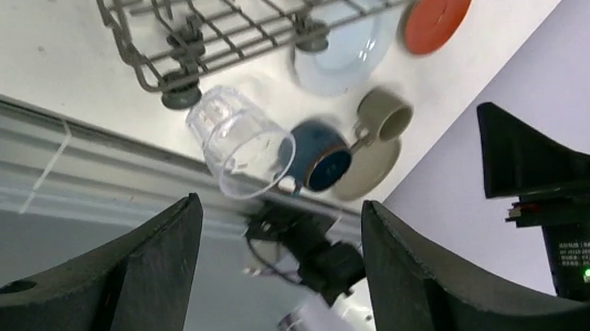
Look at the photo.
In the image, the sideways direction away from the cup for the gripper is left.
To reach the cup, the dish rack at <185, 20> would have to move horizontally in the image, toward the right.
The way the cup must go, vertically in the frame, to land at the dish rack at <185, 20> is up.
